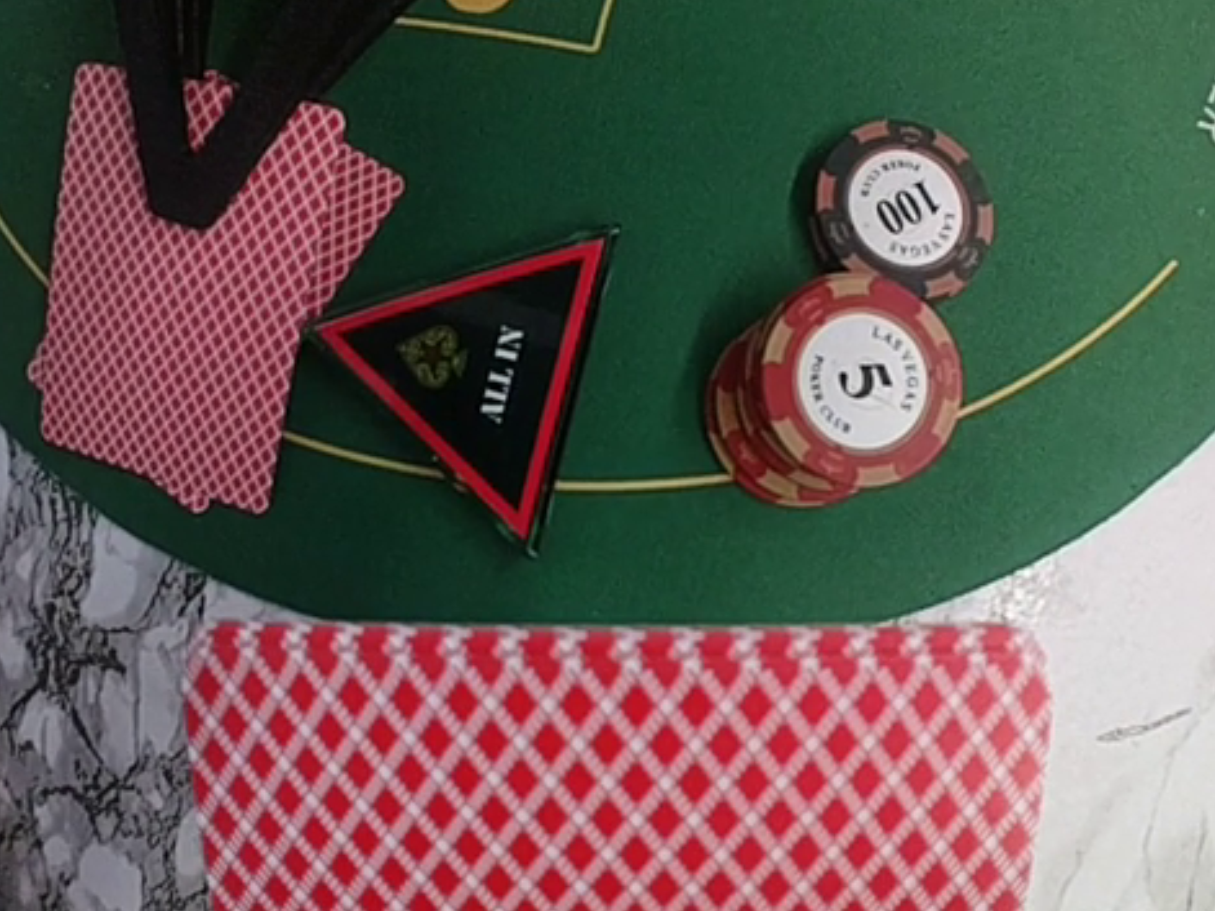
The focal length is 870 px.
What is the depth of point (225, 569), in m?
0.184
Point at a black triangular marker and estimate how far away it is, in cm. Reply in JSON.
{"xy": [483, 362], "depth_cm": 16.9}
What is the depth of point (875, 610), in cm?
18.0
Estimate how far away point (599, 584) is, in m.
0.182
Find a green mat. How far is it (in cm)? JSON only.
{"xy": [839, 19], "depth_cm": 17.2}
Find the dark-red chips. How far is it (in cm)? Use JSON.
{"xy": [852, 380], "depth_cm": 15.7}
